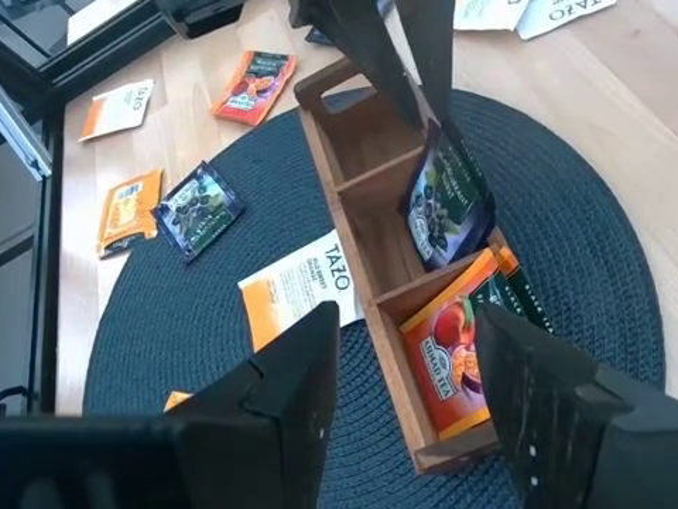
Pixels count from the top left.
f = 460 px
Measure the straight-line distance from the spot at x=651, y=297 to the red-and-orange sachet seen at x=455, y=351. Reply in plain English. Between the spot at x=651, y=297 and the red-and-orange sachet seen at x=455, y=351, the distance is 10.6 cm.
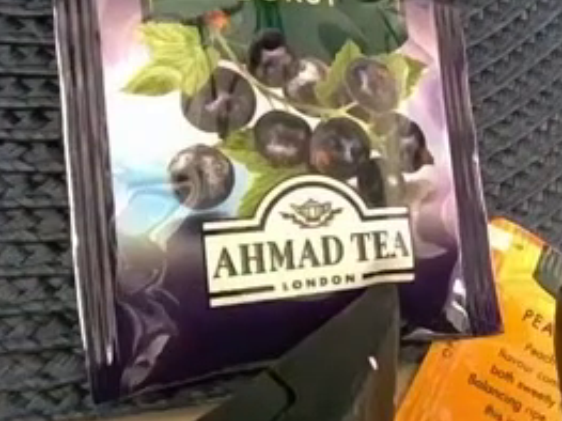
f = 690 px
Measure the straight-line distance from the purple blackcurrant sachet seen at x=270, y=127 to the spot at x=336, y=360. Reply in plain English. Between the purple blackcurrant sachet seen at x=270, y=127 and the spot at x=336, y=360, the distance is 4.6 cm.
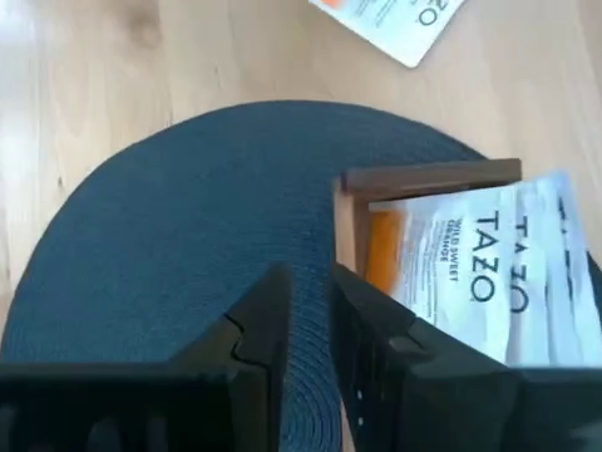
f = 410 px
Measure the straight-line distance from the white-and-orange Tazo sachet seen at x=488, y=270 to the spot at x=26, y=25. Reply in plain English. Between the white-and-orange Tazo sachet seen at x=488, y=270 and the spot at x=26, y=25, the distance is 35.2 cm.
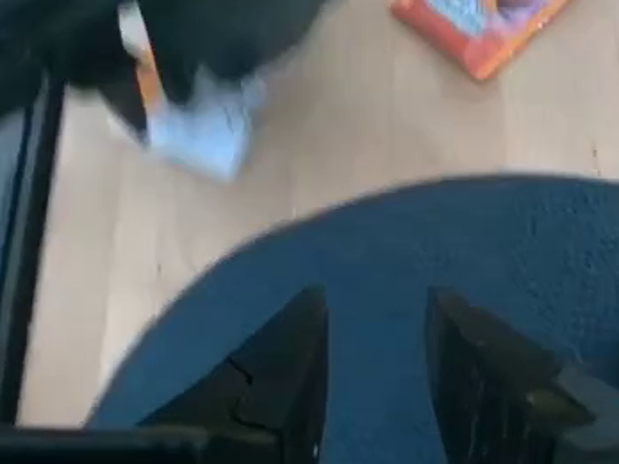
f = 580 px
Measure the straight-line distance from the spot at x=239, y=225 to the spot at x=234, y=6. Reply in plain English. Between the spot at x=239, y=225 and the spot at x=234, y=6, the distance is 10.8 cm.
